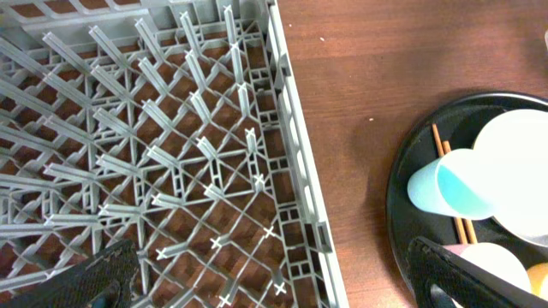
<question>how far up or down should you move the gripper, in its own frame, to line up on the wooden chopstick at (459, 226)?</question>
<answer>0.175 meters down</answer>
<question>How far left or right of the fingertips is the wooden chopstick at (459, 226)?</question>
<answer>0.247 meters to the right</answer>
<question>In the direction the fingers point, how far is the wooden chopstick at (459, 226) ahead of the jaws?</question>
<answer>0.218 meters</answer>
